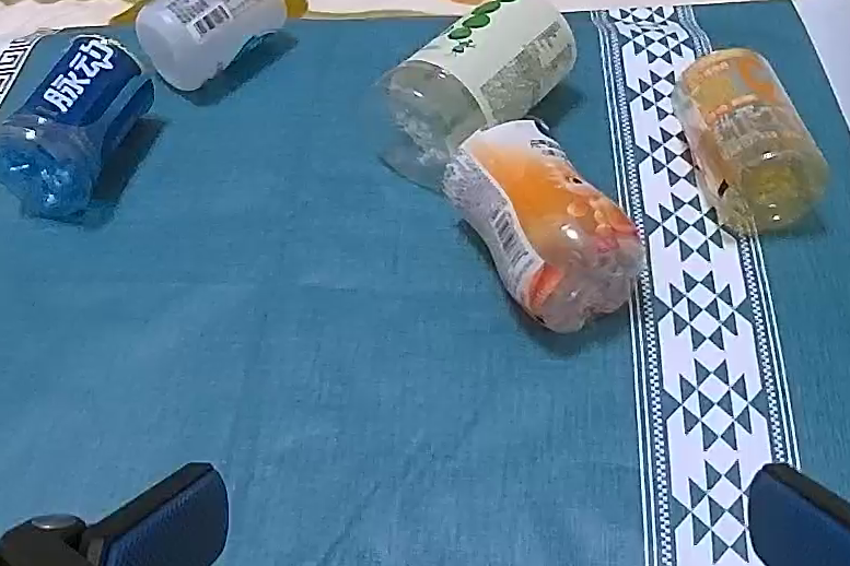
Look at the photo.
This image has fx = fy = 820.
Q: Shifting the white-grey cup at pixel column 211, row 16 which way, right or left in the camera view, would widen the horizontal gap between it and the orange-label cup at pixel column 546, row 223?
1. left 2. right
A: 1
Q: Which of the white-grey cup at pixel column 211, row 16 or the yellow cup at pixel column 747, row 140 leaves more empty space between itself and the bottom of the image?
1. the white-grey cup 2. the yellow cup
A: 1
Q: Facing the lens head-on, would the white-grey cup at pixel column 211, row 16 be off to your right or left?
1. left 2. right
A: 2
